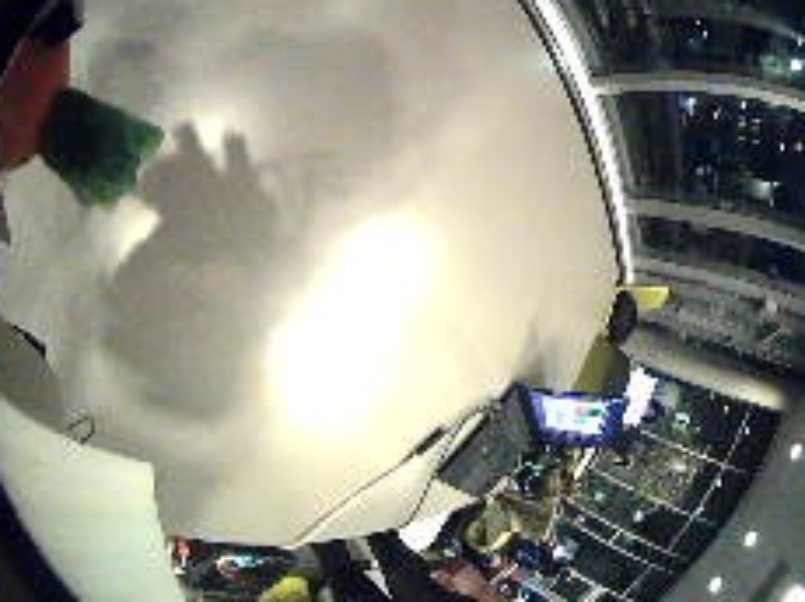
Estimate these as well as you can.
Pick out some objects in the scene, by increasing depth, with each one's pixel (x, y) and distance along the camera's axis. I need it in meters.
- computer monitor: [561, 418]; 0.540 m
- yellow chair: [607, 369]; 0.991 m
- yellow chair: [649, 299]; 1.783 m

